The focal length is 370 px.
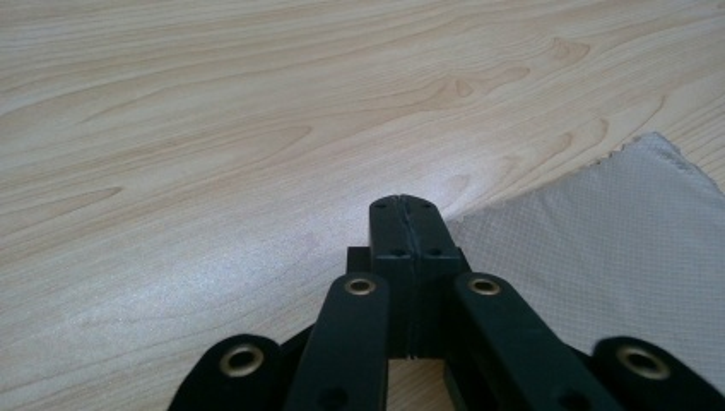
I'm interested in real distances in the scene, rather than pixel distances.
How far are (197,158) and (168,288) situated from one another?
6.7 centimetres

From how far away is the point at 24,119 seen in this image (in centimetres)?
18.3

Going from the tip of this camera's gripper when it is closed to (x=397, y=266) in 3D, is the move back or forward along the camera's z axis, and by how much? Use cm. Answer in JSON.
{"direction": "back", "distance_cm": 3.2}

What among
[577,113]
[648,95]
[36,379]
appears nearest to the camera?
[36,379]

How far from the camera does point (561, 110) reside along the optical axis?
9.58 inches

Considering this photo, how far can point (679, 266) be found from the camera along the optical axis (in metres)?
0.198

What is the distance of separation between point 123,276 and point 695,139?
34.8 cm

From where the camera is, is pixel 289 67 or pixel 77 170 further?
pixel 289 67

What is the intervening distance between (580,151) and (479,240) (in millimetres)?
100

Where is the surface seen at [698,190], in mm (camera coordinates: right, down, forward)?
(208, -9, 226)

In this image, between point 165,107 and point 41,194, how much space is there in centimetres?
7.0

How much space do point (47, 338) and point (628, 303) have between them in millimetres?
258

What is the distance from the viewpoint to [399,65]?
0.240 m

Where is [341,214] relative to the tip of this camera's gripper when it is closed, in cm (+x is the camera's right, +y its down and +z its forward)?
(-2.1, -0.2, 7.2)

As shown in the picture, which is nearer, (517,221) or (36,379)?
(36,379)

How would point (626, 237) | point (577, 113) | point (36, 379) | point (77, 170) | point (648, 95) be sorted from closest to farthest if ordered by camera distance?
point (36, 379), point (77, 170), point (626, 237), point (577, 113), point (648, 95)

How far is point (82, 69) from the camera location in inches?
7.96

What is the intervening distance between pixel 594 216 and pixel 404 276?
0.574ft

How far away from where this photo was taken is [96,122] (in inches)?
7.40

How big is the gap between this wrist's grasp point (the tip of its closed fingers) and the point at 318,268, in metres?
0.069

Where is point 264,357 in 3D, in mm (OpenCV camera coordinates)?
(-15, 24, 59)

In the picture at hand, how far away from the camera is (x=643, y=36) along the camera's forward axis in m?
0.300

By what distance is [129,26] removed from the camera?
0.222m

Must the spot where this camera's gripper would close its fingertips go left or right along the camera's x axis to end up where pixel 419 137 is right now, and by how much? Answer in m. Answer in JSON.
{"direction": "right", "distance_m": 0.023}

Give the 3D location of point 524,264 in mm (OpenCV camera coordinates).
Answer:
(82, 30, 186)

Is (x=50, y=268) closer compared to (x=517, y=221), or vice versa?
(x=50, y=268)

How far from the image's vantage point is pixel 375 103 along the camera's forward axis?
0.729 ft
